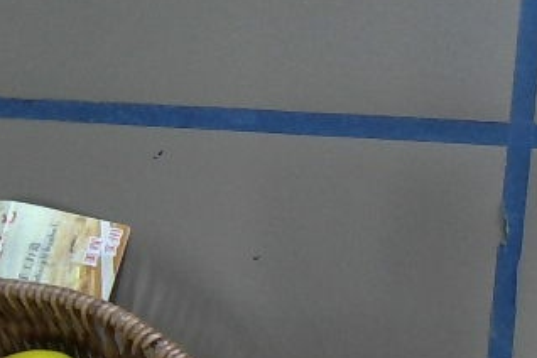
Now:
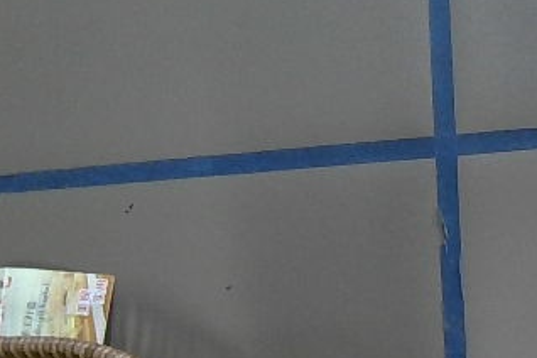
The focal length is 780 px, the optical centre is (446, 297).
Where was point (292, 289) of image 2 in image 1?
[327, 270]
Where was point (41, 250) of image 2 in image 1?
[54, 187]
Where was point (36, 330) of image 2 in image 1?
[36, 275]
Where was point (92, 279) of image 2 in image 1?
[105, 227]
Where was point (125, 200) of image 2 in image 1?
[155, 145]
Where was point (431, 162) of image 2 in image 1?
[501, 151]
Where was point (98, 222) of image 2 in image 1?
[122, 165]
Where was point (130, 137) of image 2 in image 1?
[170, 77]
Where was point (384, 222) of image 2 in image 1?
[439, 209]
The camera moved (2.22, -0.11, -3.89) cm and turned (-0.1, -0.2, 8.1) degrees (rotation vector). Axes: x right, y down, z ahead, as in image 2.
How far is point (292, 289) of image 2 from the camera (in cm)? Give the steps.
Match in image 1: (327, 270)
Lens distortion: small
Corrected for the turn = (327, 270) rotated by (0.1, 0.2, -8.1) degrees = (327, 285)
Shift in x = 327 − 292 = 35 px
Pixels from centre = 327 − 446 = -119 px
Depth = (focal length × move right − pixels from centre × move ahead) / shift = (780 × 2.22 − (-119) × (-3.89)) / 35 = (1731.6 − 462.91) / 35 = 1268.69 / 35 = 36.2 cm
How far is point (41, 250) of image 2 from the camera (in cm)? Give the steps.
Match in image 1: (54, 187)
Lens distortion: small
Corrected for the turn = (54, 187) rotated by (0.1, 0.2, -8.1) degrees = (46, 242)
Shift in y = 242 − 250 = -8 px, too small to triangulate
Estimated depth ≈ 39.0 cm
